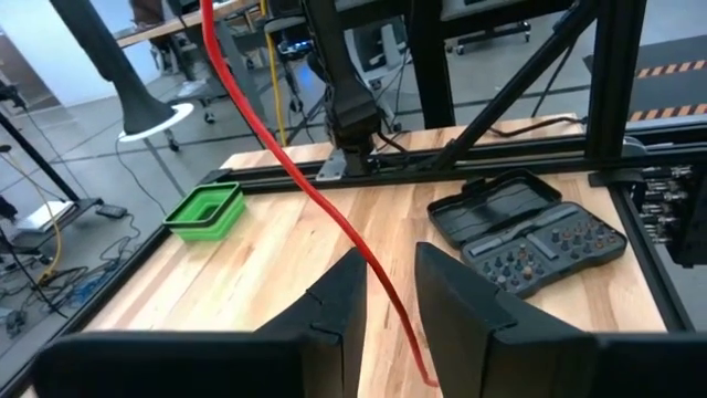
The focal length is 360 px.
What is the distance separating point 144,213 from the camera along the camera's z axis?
2.542m

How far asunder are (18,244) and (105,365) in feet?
10.915

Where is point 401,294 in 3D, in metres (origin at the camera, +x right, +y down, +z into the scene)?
(0.054, 0.110, 0.428)

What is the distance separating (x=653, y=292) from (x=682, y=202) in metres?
0.250

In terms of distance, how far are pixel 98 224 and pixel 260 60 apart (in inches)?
74.09

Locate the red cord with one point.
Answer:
(298, 176)

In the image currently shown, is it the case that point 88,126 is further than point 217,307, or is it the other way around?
point 88,126

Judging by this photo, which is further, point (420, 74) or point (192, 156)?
point (192, 156)

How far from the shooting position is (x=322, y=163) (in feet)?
2.363

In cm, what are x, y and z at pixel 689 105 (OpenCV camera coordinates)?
(162.5, -47.2, 172.6)

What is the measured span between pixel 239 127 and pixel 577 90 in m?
2.796

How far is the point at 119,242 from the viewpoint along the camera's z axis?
7.585ft

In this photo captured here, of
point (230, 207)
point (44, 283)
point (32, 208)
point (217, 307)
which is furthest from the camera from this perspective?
point (32, 208)

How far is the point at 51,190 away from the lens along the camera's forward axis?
9.053 ft

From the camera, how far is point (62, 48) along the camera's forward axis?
386.0 centimetres

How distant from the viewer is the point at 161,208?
253.9cm

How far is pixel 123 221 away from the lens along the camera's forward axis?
8.317 feet

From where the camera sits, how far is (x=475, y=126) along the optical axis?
515 mm
